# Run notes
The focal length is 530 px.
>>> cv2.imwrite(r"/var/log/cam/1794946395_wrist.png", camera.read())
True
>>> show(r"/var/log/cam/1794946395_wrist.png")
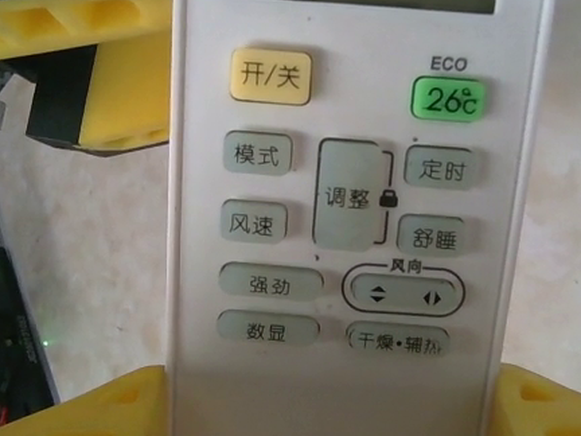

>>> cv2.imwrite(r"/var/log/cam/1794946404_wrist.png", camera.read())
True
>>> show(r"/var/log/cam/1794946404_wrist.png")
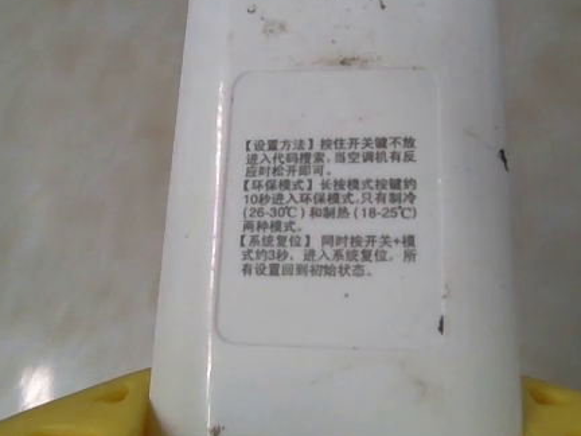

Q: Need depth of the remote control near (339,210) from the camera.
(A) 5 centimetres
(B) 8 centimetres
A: (B) 8 centimetres
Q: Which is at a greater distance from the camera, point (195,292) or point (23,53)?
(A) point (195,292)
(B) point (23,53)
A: (B) point (23,53)
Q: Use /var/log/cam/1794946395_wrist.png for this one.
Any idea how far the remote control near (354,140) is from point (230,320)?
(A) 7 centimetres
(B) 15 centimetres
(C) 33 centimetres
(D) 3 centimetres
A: (D) 3 centimetres
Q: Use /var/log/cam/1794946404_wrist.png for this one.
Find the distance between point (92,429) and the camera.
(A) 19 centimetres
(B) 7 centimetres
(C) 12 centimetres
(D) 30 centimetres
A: (B) 7 centimetres
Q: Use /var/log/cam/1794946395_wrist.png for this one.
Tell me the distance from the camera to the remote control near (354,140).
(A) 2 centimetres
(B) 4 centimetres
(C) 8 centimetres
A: (C) 8 centimetres
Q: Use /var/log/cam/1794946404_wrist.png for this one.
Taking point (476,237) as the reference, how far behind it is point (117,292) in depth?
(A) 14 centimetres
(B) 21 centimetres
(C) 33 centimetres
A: (B) 21 centimetres
